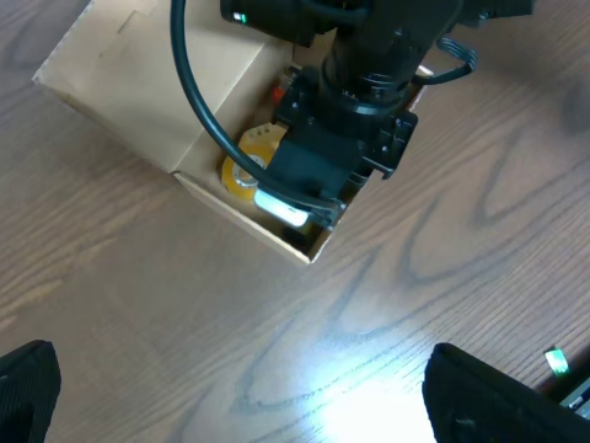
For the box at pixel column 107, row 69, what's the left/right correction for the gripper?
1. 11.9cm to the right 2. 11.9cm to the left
2

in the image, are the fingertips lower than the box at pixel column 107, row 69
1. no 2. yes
2

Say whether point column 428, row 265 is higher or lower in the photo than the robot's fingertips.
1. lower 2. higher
2

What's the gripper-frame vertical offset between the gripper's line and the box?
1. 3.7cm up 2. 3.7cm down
1

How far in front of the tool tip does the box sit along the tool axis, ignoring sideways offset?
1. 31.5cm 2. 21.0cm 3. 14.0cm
1

